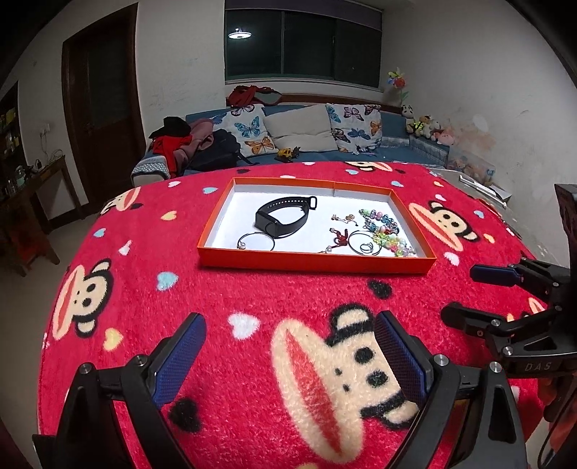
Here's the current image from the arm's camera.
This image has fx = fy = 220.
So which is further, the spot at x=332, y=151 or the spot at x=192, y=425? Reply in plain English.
The spot at x=332, y=151, it's more distant.
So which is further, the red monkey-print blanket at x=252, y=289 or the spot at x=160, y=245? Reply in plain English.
The spot at x=160, y=245, it's more distant.
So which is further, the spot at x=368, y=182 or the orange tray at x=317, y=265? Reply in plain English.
The spot at x=368, y=182, it's more distant.
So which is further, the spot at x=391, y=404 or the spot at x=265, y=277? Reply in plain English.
The spot at x=265, y=277, it's more distant.
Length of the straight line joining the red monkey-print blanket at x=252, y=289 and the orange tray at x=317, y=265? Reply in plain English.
Looks like 3.1 in.
